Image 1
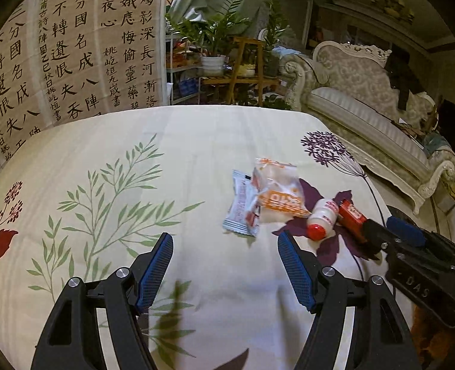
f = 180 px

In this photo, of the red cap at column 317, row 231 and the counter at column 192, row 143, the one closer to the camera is the red cap.
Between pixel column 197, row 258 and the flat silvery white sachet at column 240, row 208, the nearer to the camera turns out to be pixel column 197, row 258.
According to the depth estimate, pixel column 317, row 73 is 1277 mm from the camera.
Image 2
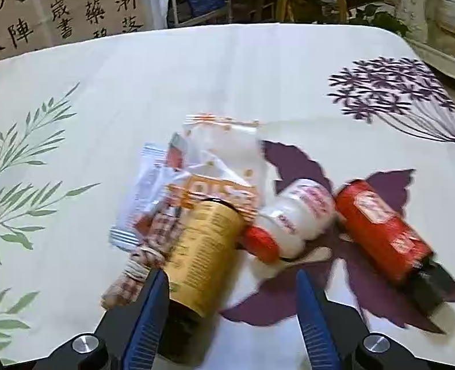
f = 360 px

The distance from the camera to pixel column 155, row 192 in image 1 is 181 mm.
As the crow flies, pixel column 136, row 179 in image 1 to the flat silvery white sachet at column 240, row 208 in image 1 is 122 mm.
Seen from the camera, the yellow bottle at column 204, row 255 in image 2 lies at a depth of 142 mm.
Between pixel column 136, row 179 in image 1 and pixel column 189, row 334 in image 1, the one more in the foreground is pixel column 189, row 334 in image 1.
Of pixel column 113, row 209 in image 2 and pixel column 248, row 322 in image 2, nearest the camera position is pixel column 248, row 322 in image 2.
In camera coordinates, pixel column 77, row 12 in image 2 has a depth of 833 mm.
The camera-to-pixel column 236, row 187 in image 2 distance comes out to 177 mm.
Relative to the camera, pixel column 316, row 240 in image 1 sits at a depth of 155 mm.
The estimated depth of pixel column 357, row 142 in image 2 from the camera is 213 mm.
